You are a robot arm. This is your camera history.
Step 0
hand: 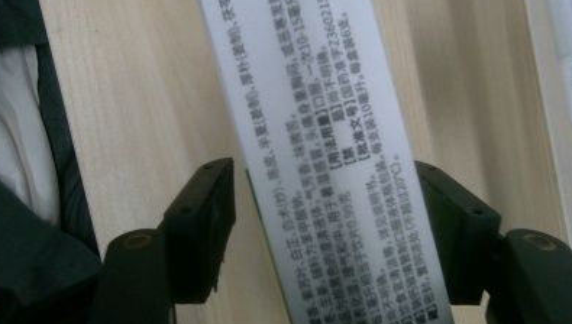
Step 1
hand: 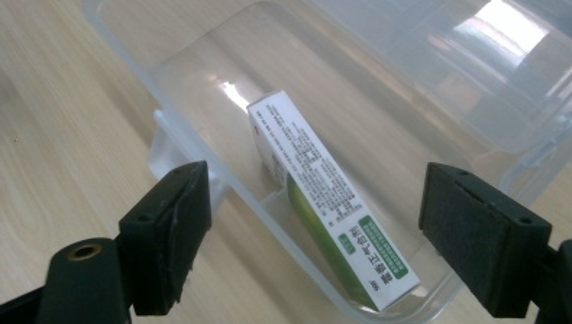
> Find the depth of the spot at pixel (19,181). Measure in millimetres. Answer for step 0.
214mm.
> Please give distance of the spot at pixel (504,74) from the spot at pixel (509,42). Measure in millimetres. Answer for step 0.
Roughly 15mm.
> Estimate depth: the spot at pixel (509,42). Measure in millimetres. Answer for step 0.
Around 149mm.
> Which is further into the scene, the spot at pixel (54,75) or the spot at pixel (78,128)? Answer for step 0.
The spot at pixel (54,75).
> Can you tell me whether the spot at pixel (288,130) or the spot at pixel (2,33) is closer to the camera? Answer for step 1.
The spot at pixel (288,130) is closest.
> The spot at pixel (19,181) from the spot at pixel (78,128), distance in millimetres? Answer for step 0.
About 119mm, straight-line.
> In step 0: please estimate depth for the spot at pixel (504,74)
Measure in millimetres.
Estimated at 150mm.
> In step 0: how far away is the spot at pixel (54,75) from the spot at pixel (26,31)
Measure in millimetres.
31mm or so.
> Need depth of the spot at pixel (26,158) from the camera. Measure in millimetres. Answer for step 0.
Somewhere near 218mm.
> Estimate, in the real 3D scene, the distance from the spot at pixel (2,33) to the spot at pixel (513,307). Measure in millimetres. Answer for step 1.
It comes to 496mm.
